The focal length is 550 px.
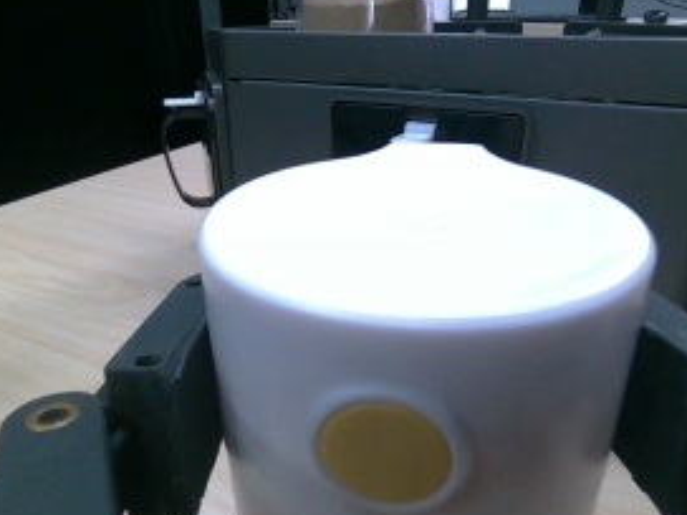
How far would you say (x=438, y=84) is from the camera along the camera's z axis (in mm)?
212

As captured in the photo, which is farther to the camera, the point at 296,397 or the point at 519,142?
the point at 519,142

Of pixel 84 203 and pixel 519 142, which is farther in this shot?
pixel 84 203

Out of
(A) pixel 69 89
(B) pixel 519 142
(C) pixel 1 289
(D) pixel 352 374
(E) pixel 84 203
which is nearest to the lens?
(D) pixel 352 374

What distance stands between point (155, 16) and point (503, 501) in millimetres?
1727

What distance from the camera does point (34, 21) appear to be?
4.579 ft

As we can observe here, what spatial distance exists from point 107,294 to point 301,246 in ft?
0.99

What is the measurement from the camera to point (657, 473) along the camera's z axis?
3.00 inches

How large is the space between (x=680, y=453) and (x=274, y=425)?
0.179ft

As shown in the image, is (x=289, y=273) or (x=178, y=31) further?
(x=178, y=31)

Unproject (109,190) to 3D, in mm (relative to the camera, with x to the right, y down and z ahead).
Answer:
(-224, -64, 533)

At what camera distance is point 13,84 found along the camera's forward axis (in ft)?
4.53

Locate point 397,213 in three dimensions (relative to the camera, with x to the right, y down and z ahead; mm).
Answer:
(8, -6, 78)

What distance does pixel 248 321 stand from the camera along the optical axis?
0.07m

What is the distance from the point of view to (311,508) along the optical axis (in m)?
0.07

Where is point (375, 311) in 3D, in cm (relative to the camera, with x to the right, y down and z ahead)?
(0.3, 0.6, 5.8)

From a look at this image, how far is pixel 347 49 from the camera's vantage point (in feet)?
0.76

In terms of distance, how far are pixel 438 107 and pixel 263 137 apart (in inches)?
3.41

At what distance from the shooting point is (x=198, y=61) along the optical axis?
1.57m

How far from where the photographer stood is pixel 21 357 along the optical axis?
0.27 meters

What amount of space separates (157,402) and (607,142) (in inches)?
6.50

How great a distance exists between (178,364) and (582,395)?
52mm

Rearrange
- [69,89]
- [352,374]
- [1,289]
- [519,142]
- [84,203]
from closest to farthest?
[352,374] < [519,142] < [1,289] < [84,203] < [69,89]
